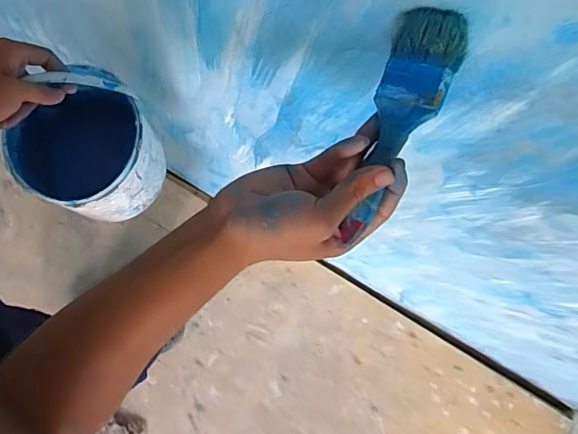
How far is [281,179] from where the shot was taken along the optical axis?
37.4cm

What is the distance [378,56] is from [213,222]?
216 millimetres

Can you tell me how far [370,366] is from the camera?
135.8cm

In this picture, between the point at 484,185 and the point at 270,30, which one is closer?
the point at 270,30

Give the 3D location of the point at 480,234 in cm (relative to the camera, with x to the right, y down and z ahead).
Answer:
(25.2, 1.9, 70.0)

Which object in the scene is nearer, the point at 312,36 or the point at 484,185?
the point at 312,36

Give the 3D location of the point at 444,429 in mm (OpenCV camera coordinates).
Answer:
(384, 548, 1365)

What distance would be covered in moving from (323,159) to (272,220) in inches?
3.05

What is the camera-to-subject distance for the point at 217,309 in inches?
50.51

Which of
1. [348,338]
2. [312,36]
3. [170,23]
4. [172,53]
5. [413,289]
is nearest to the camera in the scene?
[312,36]

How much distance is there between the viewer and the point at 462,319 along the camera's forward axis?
1240 millimetres

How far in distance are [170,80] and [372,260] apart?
65.4 centimetres

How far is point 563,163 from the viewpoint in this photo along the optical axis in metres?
0.468

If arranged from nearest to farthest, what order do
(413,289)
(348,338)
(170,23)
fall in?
1. (170,23)
2. (413,289)
3. (348,338)

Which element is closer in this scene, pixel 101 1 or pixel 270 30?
pixel 270 30

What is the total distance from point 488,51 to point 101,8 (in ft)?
1.565

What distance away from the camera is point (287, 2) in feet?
1.341

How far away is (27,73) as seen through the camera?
41.0 centimetres

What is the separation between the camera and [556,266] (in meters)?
0.691

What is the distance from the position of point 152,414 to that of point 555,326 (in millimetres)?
942

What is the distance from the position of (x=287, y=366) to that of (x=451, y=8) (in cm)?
111.8

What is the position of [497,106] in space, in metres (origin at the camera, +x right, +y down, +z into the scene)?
(0.171, -0.096, 0.427)

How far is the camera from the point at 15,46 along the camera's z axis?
38.3 centimetres
